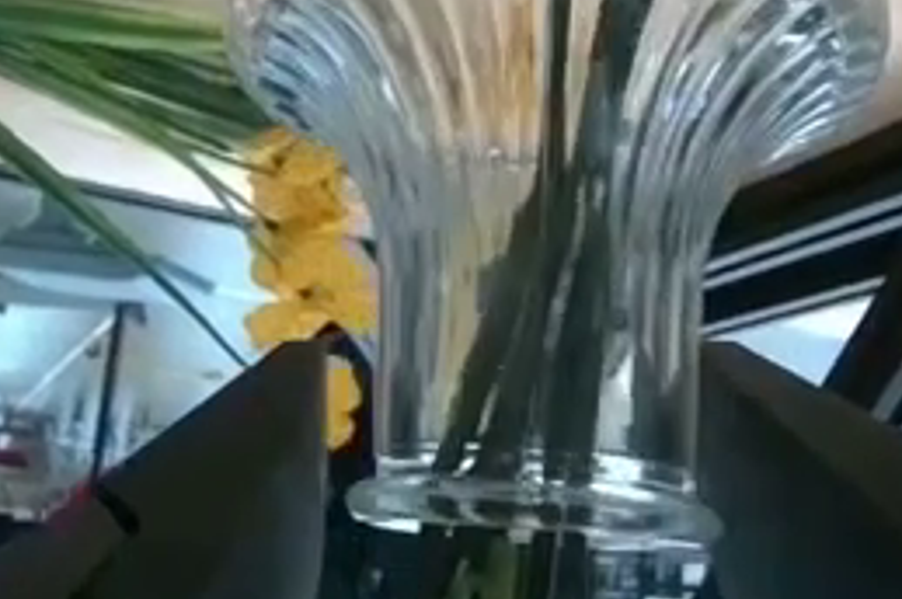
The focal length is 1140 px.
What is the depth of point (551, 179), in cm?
9.5
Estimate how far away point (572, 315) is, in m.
0.093
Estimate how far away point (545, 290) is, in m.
0.093
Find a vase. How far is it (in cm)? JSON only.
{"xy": [558, 12], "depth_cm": 9.5}
